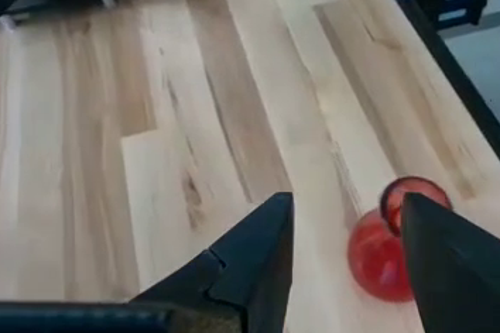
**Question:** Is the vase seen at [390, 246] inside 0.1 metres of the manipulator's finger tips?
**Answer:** no

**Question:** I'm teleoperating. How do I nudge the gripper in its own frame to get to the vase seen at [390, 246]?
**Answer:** 0.041 metres to the right; 0.117 metres down; 0.162 metres forward

